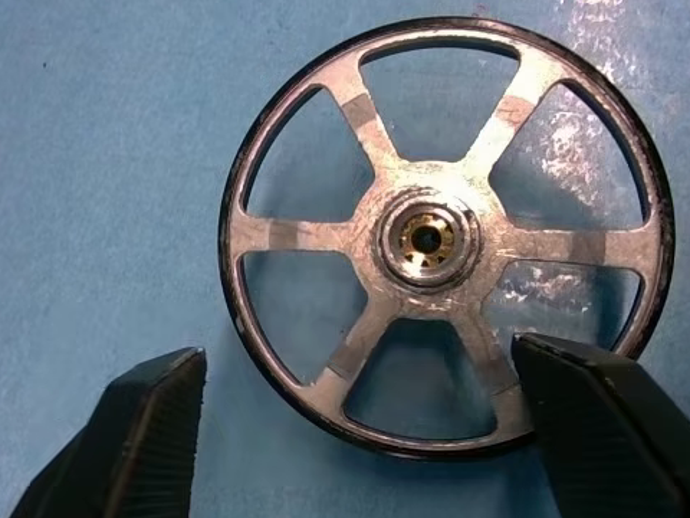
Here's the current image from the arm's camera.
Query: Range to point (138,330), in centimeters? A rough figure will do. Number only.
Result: 14
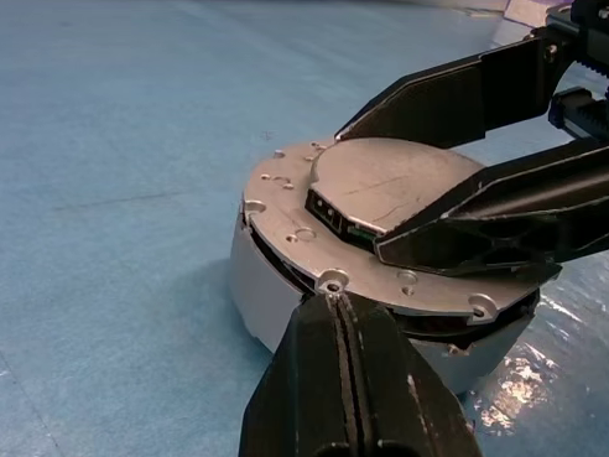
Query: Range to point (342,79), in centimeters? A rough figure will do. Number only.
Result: 39
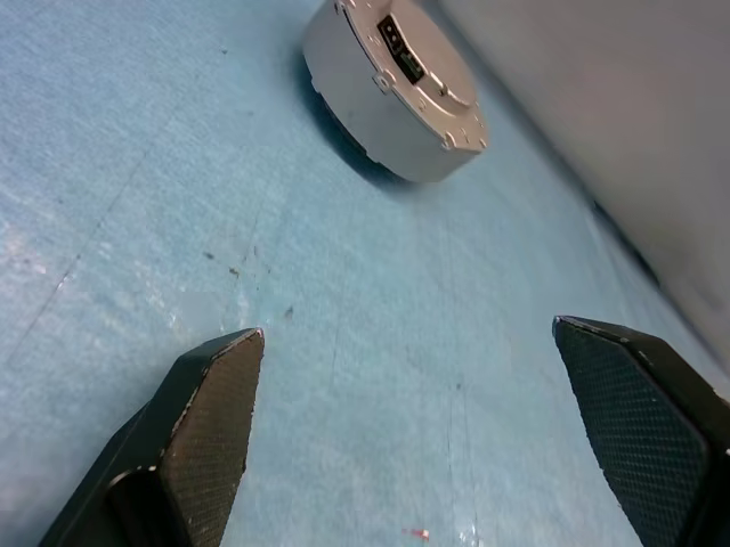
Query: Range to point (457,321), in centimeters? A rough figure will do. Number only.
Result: 20
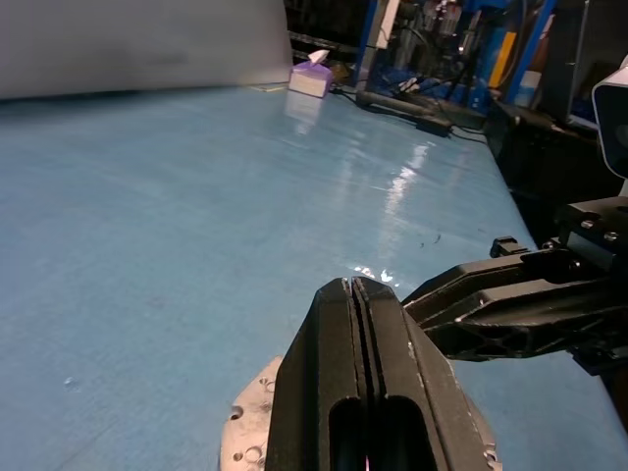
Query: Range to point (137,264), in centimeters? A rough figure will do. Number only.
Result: 26
